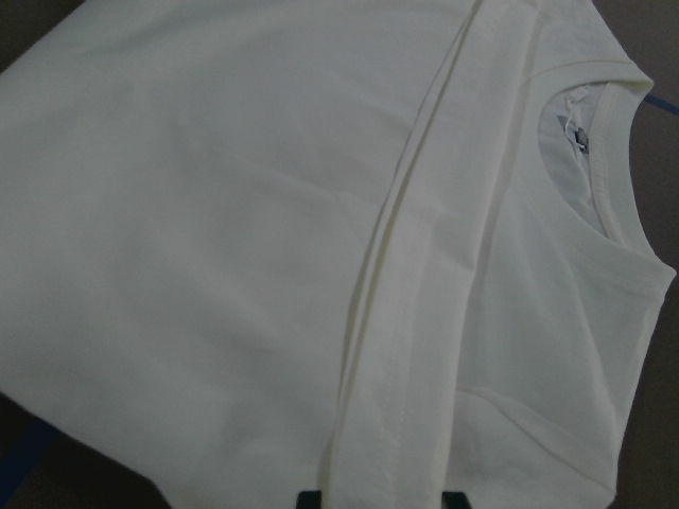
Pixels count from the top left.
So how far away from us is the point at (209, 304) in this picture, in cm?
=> 20.6 cm
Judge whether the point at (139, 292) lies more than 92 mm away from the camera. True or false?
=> true
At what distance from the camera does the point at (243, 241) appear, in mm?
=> 225 mm
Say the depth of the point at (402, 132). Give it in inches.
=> 11.2 in
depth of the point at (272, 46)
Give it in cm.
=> 29.9 cm
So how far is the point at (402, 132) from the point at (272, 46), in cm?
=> 9.7 cm
